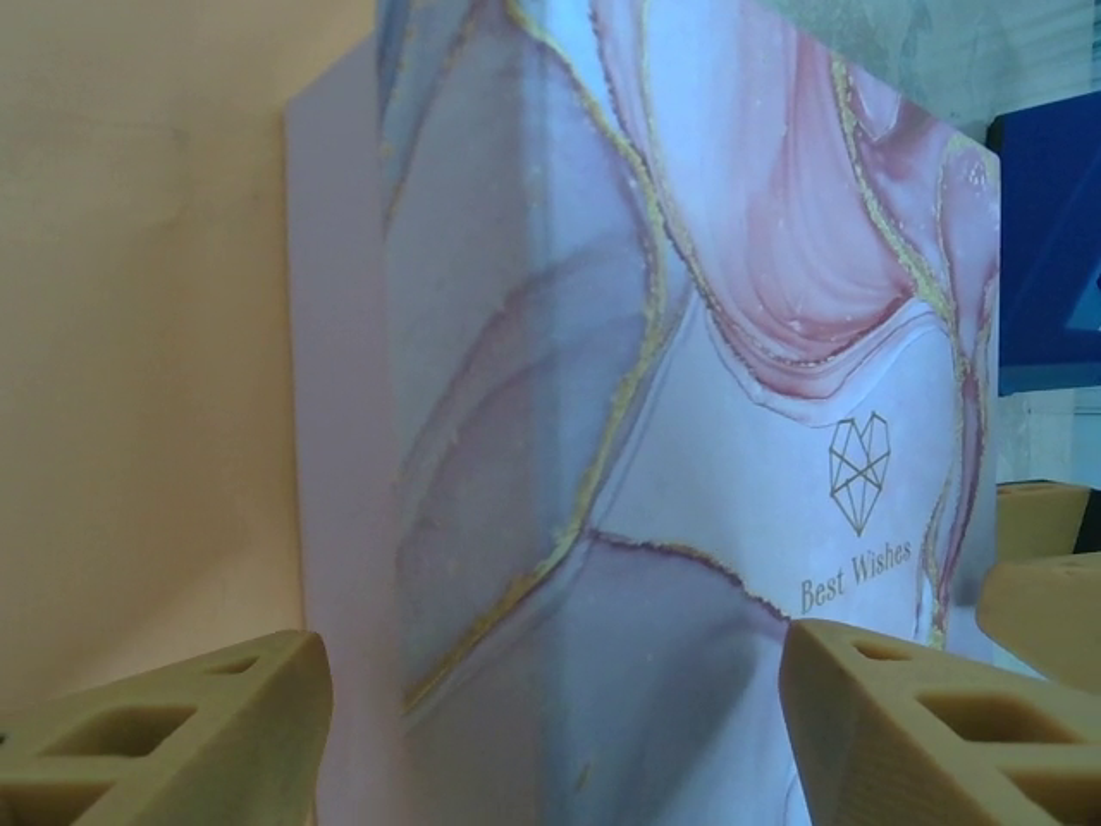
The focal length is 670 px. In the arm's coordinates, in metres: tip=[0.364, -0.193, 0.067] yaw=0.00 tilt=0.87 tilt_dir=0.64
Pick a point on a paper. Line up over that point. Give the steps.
Paper: pixel (516, 379)
Where the gripper would land: (549, 653)
Offset right in the image ~ -0.022 m
Offset up in the image ~ 0.037 m
Image right, in the arm's axes = (cos(yaw), sin(yaw)) = (cos(0.00), sin(0.00)) = (1.000, 0.000)
Image up, in the arm's axes = (-sin(yaw), cos(yaw)) = (0.000, 1.000)
Move = offset right * image right + offset up * image up = -0.022 * (1.000, 0.000) + 0.037 * (0.000, 1.000) = (-0.022, 0.037) m
New position = tip + move = (0.364, -0.193) + (-0.022, 0.037) = (0.342, -0.156) m
Length of the move = sqrt((-0.022)**2 + 0.037**2) = 0.043 m
Lined up before moving (within 0.02 m)? 0.043 >= 0.02, so no
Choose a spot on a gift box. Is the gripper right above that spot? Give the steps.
Gift box: pixel (654, 431)
Where the gripper would land: (549, 653)
Offset right in the image ~ -0.004 m
Offset up in the image ~ 0.032 m
Image right, in the arm's axes = (cos(yaw), sin(yaw)) = (cos(0.00), sin(0.00)) = (1.000, 0.000)
Image up, in the arm's axes = (-sin(yaw), cos(yaw)) = (0.000, 1.000)
Move = offset right * image right + offset up * image up = -0.004 * (1.000, 0.000) + 0.032 * (0.000, 1.000) = (-0.004, 0.032) m
New position = tip + move = (0.364, -0.193) + (-0.004, 0.032) = (0.360, -0.161) m
Length of the move = sqrt((-0.004)**2 + 0.032**2) = 0.032 m
Lined up (within 0.02 m)? 0.032 >= 0.02, so no
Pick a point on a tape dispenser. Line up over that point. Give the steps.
Tape dispenser: pixel (1050, 241)
Where the gripper would land: (549, 653)
Offset right in the image ~ 0.358 m
Offset up in the image ~ 0.128 m
Image right, in the arm's axes = (cos(yaw), sin(yaw)) = (cos(0.00), sin(0.00)) = (1.000, 0.000)
Image up, in the arm's axes = (-sin(yaw), cos(yaw)) = (0.000, 1.000)
Move = offset right * image right + offset up * image up = 0.358 * (1.000, 0.000) + 0.128 * (0.000, 1.000) = (0.358, 0.128) m
New position = tip + move = (0.364, -0.193) + (0.358, 0.128) = (0.722, -0.065) m
Length of the move = sqrt(0.358**2 + 0.128**2) = 0.380 m
Lined up before moving (within 0.02 m)? 0.380 >= 0.02, so no
